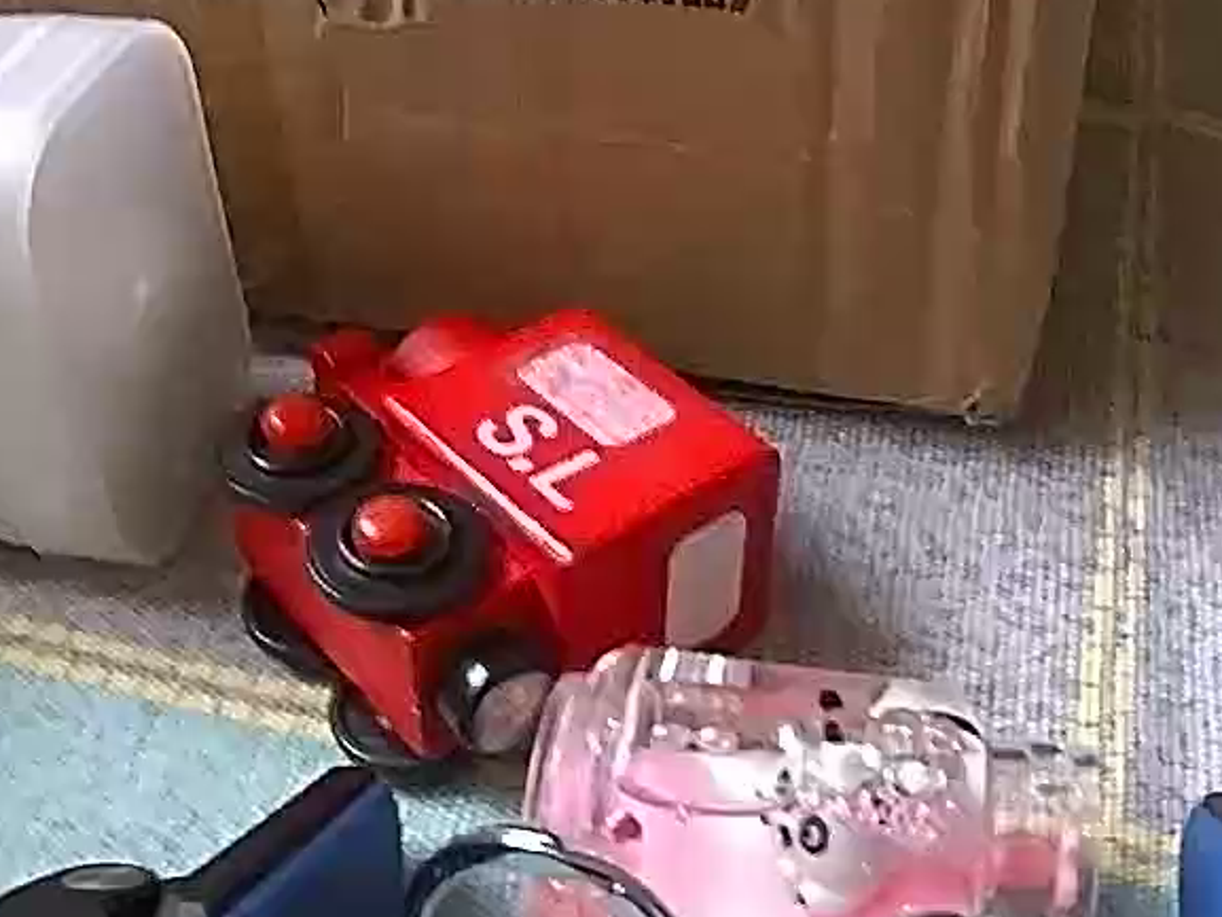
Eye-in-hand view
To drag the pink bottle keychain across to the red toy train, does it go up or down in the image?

Up

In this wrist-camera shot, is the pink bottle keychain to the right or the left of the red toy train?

Right

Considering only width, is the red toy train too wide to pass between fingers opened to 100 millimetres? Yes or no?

No

